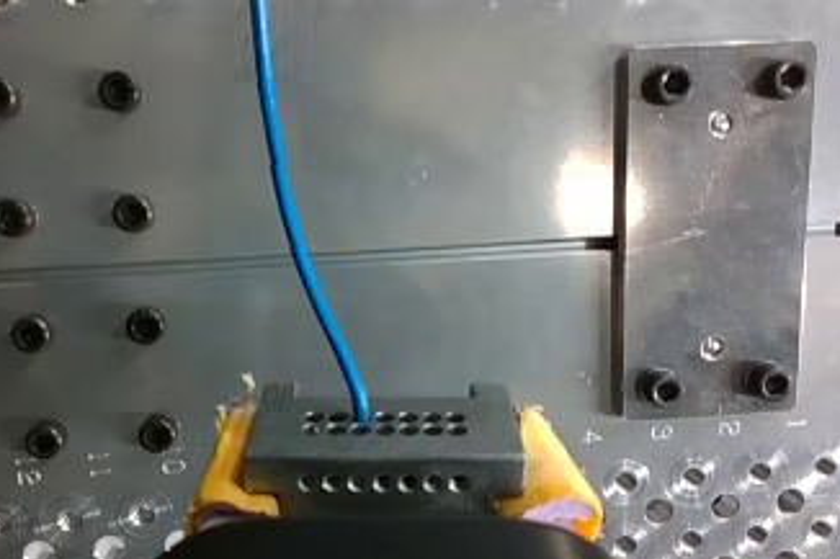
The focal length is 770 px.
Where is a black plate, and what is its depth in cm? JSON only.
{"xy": [715, 233], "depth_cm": 21.0}
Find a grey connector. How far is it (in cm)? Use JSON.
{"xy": [385, 446], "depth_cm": 11.2}
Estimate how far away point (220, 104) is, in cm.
20.0
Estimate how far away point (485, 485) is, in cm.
11.0
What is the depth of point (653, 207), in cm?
20.8
